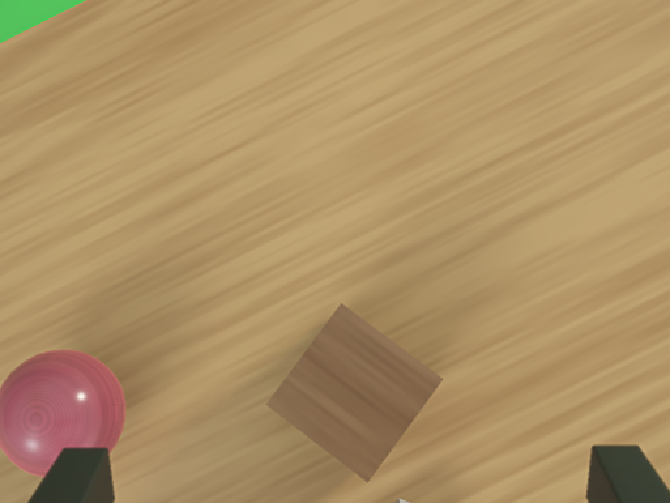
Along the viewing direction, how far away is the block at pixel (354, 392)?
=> 24.6 centimeters
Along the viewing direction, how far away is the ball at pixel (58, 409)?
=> 24.7 centimeters
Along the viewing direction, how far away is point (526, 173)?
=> 28.7 centimeters
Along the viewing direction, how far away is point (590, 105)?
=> 28.8 centimeters
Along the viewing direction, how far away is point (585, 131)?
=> 28.7 centimeters
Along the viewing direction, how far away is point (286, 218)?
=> 28.9 centimeters
